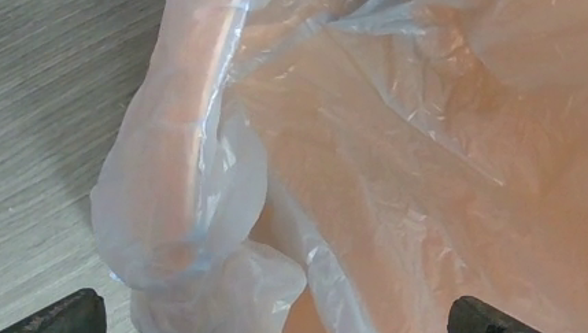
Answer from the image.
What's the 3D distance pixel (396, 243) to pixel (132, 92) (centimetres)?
16.9
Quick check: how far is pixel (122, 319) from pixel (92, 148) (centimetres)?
10.6
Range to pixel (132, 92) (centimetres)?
33.7
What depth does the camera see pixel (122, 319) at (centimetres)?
35.5
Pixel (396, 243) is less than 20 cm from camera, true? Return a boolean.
False
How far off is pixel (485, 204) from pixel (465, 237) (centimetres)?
2.2
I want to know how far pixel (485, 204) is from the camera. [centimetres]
32.2
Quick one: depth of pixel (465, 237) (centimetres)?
31.5
